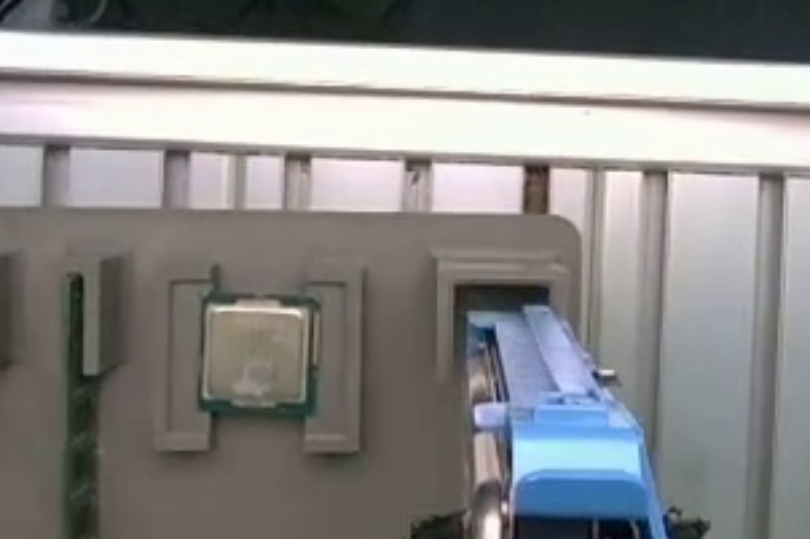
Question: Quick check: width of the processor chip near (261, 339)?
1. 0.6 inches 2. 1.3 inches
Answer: 2

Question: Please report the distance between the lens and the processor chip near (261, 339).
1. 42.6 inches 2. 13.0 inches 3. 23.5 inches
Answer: 2

